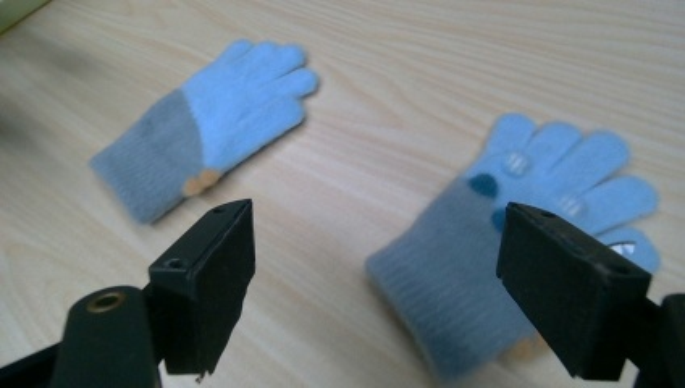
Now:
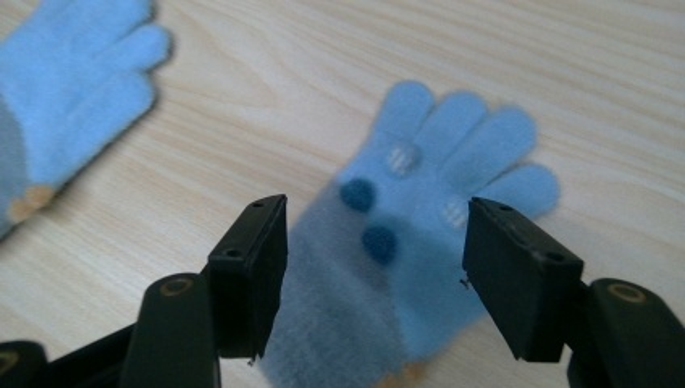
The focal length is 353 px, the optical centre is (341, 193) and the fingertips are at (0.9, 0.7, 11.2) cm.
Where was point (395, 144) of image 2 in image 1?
[511, 152]
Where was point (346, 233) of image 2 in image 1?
[476, 214]
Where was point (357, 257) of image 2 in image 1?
[487, 234]
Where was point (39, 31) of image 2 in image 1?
[222, 68]
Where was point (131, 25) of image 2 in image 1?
[290, 67]
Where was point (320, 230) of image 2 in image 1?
[452, 212]
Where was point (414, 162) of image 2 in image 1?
[528, 166]
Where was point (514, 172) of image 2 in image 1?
[614, 180]
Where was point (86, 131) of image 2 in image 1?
[250, 134]
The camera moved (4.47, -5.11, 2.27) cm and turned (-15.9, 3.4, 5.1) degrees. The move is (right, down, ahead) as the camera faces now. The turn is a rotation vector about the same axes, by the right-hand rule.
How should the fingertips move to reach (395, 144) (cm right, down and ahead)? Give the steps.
Match in image 1: (511, 152)
Lens distortion: small
Corrected for the turn = (511, 152) rotated by (15.9, -3.4, -5.1) degrees = (489, 34)
Disparity in y = 34 - 144 = -110 px
Pixels from centre = 34 - 193 = -159 px
Depth = (focal length × move down - pixels from centre × move ahead) / disparity = (353 × (-5.11) - (-159) × 2.27) / (-110) = (-1803.83 - (-360.93)) / (-110) = -1442.9 / (-110) = 13.1 cm
Right of the camera = (x - centre x) × depth / focal length = (395 - 341) × 13.1 / 353 = 2.0 cm
Down from the camera = (y - centre y) × depth / focal length = (144 - 193) × 13.1 / 353 = -1.8 cm
Offset = (right, down, depth) - fingertips = (2.0, -1.8, 13.1) - (0.9, 0.7, 11.2) = (1.1, -2.5, 1.9) cm
Would the fingertips close on that exact spot? no
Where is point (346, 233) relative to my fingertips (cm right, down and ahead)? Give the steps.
Match in image 1: (476, 214)
Lens distortion: small
Corrected for the turn = (476, 214) rotated by (15.9, -3.4, -5.1) degrees = (453, 104)
Disparity in y = 104 - 233 = -129 px
Pixels from centre = 104 - 193 = -89 px
Depth = (focal length × move down - pixels from centre × move ahead) / disparity = (353 × (-5.11) - (-89) × 2.27) / (-129) = (-1803.83 - (-202.03)) / (-129) = -1601.8 / (-129) = 12.4 cm
Right of the camera = (x - centre x) × depth / focal length = (346 - 341) × 12.4 / 353 = 0.2 cm
Down from the camera = (y - centre y) × depth / focal length = (233 - 193) × 12.4 / 353 = 1.4 cm
Offset = (right, down, depth) - fingertips = (0.2, 1.4, 12.4) - (0.9, 0.7, 11.2) = (-0.7, 0.7, 1.2) cm
Would the fingertips close on that exact spot? maybe
